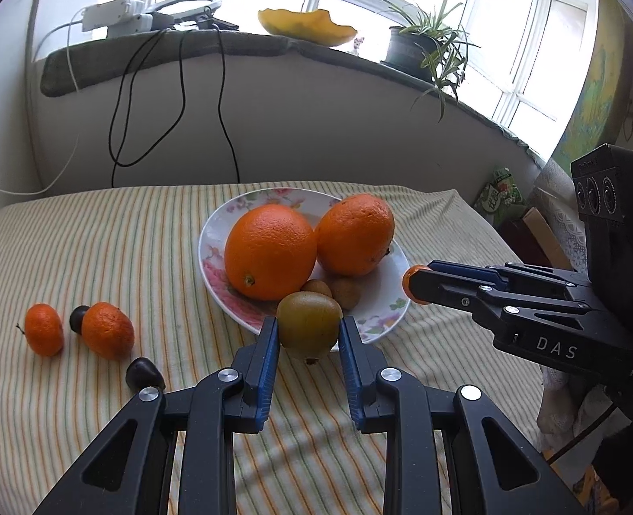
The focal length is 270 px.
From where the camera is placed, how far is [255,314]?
6.53 inches

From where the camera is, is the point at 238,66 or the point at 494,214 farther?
the point at 494,214

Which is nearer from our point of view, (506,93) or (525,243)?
(525,243)

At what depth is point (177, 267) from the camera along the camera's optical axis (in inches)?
7.93

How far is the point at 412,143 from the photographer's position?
0.531 metres

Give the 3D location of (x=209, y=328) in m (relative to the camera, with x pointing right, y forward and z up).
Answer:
(-0.076, 0.173, -0.050)

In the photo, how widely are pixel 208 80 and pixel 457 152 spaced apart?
0.608 metres

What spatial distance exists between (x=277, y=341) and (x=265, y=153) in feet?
1.331

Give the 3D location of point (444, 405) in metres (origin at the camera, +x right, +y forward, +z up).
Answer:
(0.040, 0.066, -0.045)

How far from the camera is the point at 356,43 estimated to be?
0.855 metres

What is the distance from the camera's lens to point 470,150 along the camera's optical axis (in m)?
0.603

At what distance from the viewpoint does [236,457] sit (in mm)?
114

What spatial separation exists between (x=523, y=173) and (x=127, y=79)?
4.013 feet

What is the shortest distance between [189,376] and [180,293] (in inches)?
2.69

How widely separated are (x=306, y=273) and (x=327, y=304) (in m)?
0.065

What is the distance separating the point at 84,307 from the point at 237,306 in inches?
4.70

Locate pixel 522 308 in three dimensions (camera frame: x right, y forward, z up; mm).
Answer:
(91, 90, -23)

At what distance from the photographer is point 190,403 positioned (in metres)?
0.066

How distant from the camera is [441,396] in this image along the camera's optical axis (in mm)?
70

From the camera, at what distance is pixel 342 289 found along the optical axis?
19.7cm

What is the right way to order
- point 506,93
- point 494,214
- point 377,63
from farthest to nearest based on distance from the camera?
point 506,93 > point 494,214 > point 377,63

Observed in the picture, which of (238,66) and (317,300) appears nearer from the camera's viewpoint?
(317,300)

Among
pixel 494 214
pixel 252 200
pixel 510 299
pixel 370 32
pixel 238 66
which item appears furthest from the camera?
pixel 370 32
